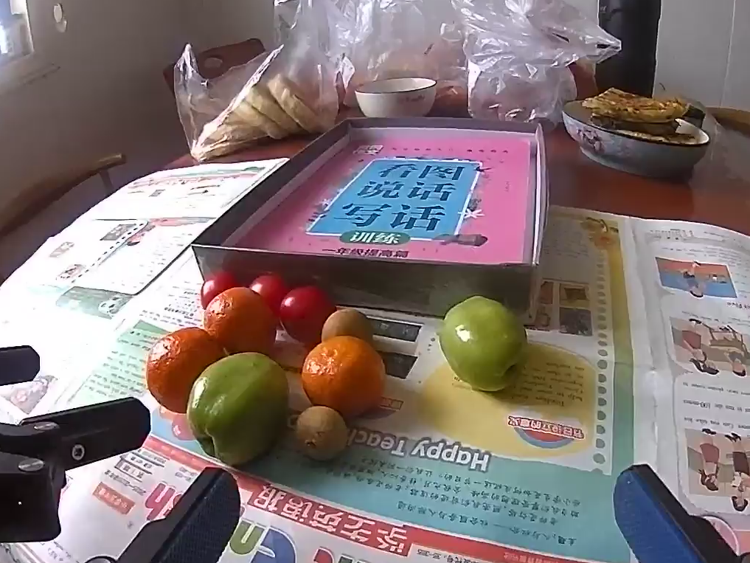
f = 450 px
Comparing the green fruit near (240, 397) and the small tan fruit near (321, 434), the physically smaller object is the small tan fruit.
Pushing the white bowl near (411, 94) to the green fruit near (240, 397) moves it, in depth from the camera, closer
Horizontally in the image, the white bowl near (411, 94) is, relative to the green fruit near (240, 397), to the right.
